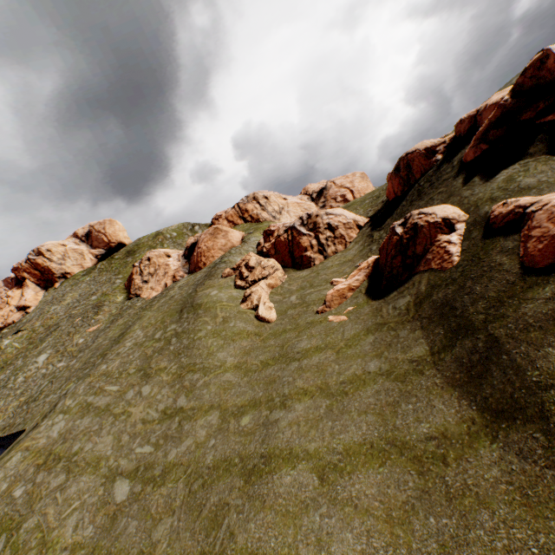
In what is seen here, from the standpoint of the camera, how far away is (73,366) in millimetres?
30641

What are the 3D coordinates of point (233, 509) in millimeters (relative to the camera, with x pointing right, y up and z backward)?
(-1471, -7791, -9320)

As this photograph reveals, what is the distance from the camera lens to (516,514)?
569 cm

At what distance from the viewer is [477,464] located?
6816 mm

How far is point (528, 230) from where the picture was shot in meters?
10.1

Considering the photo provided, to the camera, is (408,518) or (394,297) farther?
(394,297)

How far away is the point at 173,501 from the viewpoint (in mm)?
11234

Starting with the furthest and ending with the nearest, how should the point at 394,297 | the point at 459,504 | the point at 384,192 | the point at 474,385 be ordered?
the point at 384,192 → the point at 394,297 → the point at 474,385 → the point at 459,504

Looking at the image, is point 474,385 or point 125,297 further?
point 125,297

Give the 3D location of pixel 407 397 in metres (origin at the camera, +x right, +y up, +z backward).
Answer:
(4.49, -4.16, -9.61)

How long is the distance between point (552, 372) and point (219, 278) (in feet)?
88.1

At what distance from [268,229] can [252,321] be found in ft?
54.6

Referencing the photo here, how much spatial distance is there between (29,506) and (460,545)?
1952 centimetres

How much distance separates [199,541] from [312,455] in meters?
4.56

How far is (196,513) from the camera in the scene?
10164mm

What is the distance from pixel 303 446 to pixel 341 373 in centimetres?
366

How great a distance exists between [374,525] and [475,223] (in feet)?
42.0

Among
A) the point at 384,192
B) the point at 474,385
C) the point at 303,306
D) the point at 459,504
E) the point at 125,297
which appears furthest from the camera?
the point at 125,297

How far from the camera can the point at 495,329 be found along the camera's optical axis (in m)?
8.73

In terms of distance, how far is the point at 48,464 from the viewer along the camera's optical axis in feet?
53.9

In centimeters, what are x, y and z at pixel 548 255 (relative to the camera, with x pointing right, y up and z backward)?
(864, 71, -885)

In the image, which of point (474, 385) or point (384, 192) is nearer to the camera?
point (474, 385)

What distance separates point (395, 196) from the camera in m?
28.1
